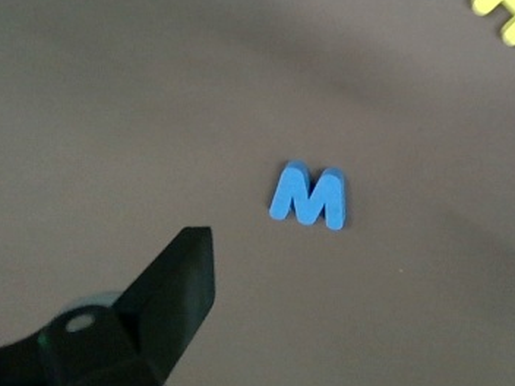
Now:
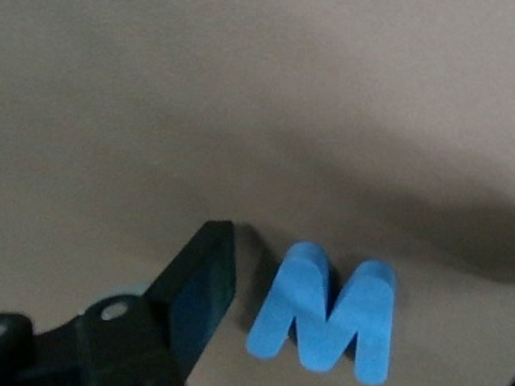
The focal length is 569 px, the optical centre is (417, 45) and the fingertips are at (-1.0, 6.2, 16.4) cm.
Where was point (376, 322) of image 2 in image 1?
[334, 198]
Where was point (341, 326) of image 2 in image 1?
[316, 201]
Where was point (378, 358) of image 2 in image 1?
[337, 216]
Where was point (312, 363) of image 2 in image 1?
[304, 221]
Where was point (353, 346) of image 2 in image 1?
[323, 211]
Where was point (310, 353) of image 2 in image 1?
[302, 216]
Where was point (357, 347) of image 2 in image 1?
[326, 211]
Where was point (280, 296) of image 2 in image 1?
[283, 187]
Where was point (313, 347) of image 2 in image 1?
[304, 213]
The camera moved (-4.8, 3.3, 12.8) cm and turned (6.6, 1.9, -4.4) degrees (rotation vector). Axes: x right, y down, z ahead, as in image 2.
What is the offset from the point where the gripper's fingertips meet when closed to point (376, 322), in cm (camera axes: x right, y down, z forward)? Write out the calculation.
In image 1: (334, 198)
Lens distortion: small
Without the rotation = (334, 198) rotated by (-6.6, -1.9, 4.4) degrees = (296, 264)
Parallax in x = 296 - 376 = -80 px
Pixels from centre = 296 - 417 = -121 px
Depth = (focal length * move right - pixels from centre * move ahead) / parallax = (569 * (-4.8) - (-121) * 12.8) / (-80) = (-2731.2 - (-1548.8)) / (-80) = -1182.4 / (-80) = 14.8 cm
Right of the camera = (x - centre x) * depth / focal length = (376 - 417) * 14.8 / 569 = -1.1 cm
Down from the camera = (y - centre y) * depth / focal length = (322 - 45) * 14.8 / 569 = 7.2 cm
Offset = (right, down, depth) - fingertips = (-1.1, 7.2, 14.8) - (-1.0, 6.2, 16.4) = (-0.1, 1.0, -1.6) cm
Would the fingertips close on that exact spot? yes
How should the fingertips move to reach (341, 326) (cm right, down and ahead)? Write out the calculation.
In image 1: (316, 201)
Lens distortion: small
Without the rotation = (316, 201) rotated by (-6.6, -1.9, 4.4) degrees = (277, 266)
Parallax in x = 277 - 341 = -64 px
Pixels from centre = 277 - 417 = -140 px
Depth = (focal length * move right - pixels from centre * move ahead) / parallax = (569 * (-4.8) - (-140) * 12.8) / (-64) = (-2731.2 - (-1792)) / (-64) = -939.2 / (-64) = 14.7 cm
Right of the camera = (x - centre x) * depth / focal length = (341 - 417) * 14.7 / 569 = -2.0 cm
Down from the camera = (y - centre y) * depth / focal length = (326 - 45) * 14.7 / 569 = 7.3 cm
Offset = (right, down, depth) - fingertips = (-2.0, 7.3, 14.7) - (-1.0, 6.2, 16.4) = (-1.0, 1.1, -1.7) cm
Would the fingertips close on that exact spot? yes
